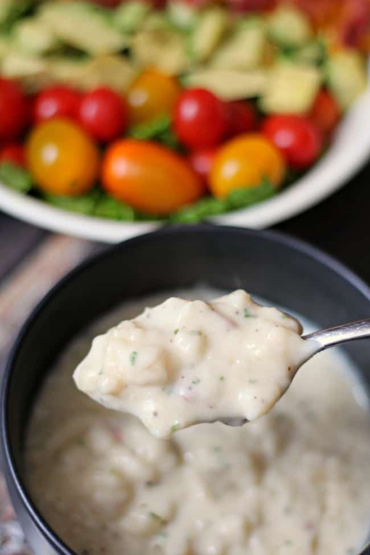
(1) Give an estimate of the distance between the cherry tomato at [148, 176] and the avocado slice at [93, 72]. Round it. Don't use digits.
Solution: six centimetres
(2) The yellow cherry tomato at [62, 157] is how far from the red cherry tomato at [200, 119]? Round it. Don't use digits.
Solution: five centimetres
(3) I want to know how far the cherry tomato at [148, 176] is from the camera. Round it. Don't use digits.
Solution: thirty-six centimetres
(4) At what distance from the camera does the red cherry tomato at [200, 119] appear? Round it. Don't use digits.
Solution: thirty-seven centimetres
(5) Which sits closer to the camera, the surface at [188, 332] or the avocado slice at [93, 72], in this frame?
Solution: the surface at [188, 332]
